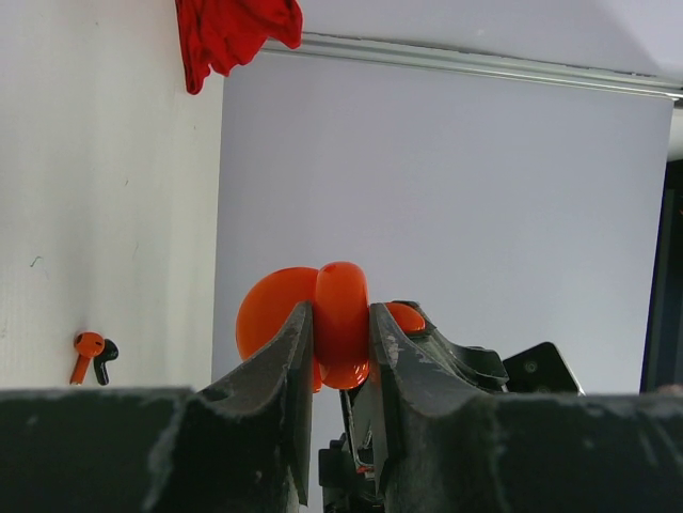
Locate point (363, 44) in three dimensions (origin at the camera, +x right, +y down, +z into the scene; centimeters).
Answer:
(2.8, -39.0, 76.5)

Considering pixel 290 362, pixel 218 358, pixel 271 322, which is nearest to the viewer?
pixel 290 362

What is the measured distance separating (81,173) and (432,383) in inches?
10.08

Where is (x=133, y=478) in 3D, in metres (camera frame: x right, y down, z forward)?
(-0.016, 0.016, 0.030)

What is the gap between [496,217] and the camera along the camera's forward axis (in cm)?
82.9

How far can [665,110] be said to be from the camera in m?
0.862

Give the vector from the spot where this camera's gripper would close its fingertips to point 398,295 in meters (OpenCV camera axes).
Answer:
(0.101, 0.059, 0.666)

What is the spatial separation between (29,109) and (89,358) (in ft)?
0.486

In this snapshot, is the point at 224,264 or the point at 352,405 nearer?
the point at 352,405

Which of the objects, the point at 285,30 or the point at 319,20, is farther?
the point at 319,20

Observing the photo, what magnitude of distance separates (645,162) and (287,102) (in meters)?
0.745

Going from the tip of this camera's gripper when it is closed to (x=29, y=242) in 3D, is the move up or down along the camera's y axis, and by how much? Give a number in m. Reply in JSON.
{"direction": "up", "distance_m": 0.026}

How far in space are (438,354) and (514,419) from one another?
15.5cm

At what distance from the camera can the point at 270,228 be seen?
0.778m

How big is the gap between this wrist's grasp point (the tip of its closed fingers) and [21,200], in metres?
0.166

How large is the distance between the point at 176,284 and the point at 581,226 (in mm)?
780

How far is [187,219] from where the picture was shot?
1.656ft

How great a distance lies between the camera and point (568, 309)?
0.860m

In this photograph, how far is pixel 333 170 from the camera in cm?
78.5

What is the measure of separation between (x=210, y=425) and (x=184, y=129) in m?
0.491

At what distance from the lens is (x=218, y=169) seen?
2.261 feet

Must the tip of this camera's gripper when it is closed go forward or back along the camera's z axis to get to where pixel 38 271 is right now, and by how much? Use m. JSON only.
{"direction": "forward", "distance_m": 0.063}

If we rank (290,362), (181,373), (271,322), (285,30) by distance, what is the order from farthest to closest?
(181,373) > (285,30) > (271,322) > (290,362)

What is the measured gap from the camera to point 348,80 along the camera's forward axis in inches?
30.65

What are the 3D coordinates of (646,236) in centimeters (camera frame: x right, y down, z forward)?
(63.1, -4.0, 87.1)

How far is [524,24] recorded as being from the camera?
689 mm

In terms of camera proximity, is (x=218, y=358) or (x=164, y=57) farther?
(x=218, y=358)
